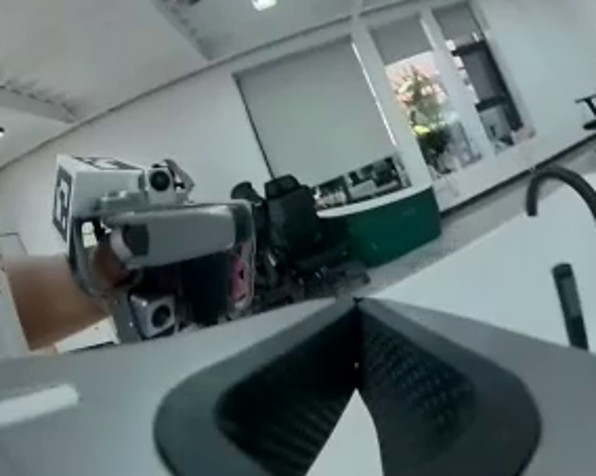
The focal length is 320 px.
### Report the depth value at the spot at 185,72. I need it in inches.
Around 133.3in.

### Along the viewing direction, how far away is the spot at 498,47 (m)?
About 3.090m.

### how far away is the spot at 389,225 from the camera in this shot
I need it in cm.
Somewhere near 298.4cm.

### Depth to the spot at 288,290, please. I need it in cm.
312.6cm or so.

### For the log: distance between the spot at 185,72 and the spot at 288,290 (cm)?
Roughly 273.3cm in a straight line.

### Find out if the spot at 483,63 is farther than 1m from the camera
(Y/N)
Y

